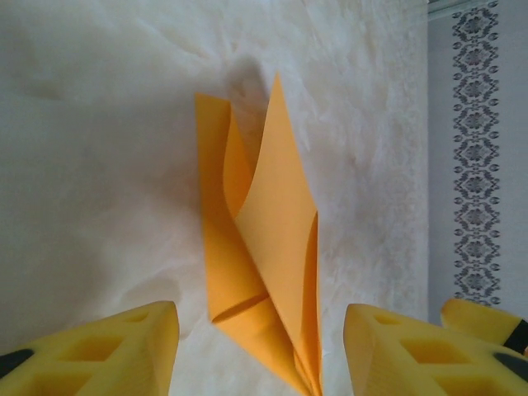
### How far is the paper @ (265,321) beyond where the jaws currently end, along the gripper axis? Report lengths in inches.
2.0 inches forward.

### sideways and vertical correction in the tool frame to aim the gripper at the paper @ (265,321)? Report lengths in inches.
0.1 inches right, 2.2 inches down.

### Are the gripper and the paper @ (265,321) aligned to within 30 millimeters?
No.

